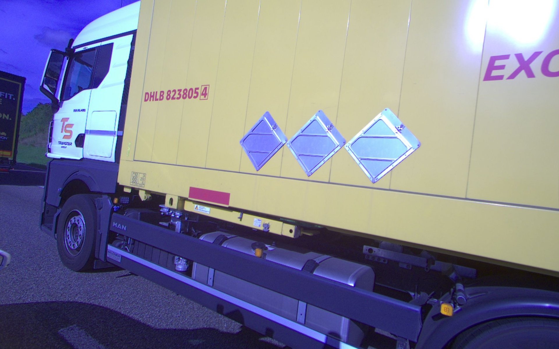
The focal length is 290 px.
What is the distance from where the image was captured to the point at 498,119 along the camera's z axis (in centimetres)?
154

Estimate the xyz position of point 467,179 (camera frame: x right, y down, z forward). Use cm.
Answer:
(105, -1, 161)

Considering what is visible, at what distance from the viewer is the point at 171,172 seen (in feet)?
9.31

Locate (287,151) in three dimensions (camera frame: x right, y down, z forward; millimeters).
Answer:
(51, -227, 2168)

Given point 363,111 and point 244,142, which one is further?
point 244,142

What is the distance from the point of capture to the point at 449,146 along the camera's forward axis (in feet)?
5.40

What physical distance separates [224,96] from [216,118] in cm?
21

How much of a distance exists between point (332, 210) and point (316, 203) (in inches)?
4.8

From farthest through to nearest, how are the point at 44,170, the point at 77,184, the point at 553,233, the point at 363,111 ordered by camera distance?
1. the point at 44,170
2. the point at 77,184
3. the point at 363,111
4. the point at 553,233

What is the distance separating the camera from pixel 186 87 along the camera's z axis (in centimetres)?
278

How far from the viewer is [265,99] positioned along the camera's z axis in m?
2.31

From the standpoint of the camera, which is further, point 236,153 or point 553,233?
point 236,153

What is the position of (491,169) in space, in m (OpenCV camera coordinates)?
(1.15, -0.06, 1.56)

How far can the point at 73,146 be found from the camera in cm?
402

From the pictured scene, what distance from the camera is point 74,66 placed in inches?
177

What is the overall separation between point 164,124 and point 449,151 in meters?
2.53

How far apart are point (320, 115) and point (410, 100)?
59cm

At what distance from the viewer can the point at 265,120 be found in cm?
229

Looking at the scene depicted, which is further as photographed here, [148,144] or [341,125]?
[148,144]

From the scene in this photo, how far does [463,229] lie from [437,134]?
54cm

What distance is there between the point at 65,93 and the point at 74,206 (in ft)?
6.15

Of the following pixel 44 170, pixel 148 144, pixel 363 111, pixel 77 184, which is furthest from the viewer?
pixel 44 170

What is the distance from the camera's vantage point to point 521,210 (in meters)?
1.47
